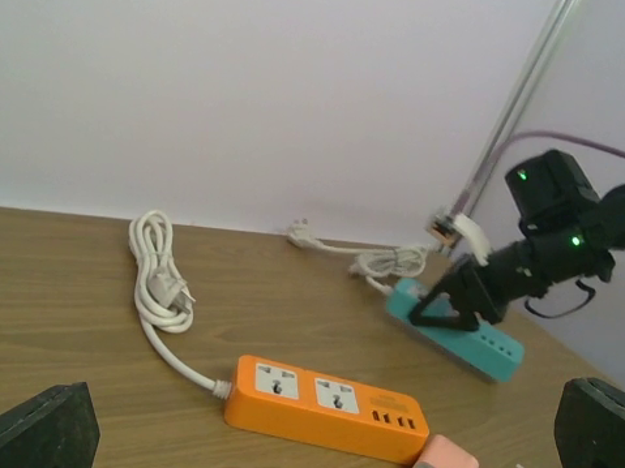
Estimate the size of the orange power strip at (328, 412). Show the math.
Actual size ≈ 15.4 cm
Edge pixels: (234, 388), (426, 437)
Size in the image = sqrt((426 - 234)^2 + (437 - 388)^2) = 198 px
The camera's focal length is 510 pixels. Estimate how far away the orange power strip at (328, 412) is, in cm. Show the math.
Depth = focal length * actual size / size in the image = 510 * 15.4 / 198 = 39.7 cm
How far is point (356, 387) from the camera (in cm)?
42.1
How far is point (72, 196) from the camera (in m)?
0.588
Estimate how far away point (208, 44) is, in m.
0.590
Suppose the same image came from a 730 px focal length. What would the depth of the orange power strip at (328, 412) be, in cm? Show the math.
Depth = focal length * actual size / size in the image = 730 * 15.4 / 198 = 56.8 cm
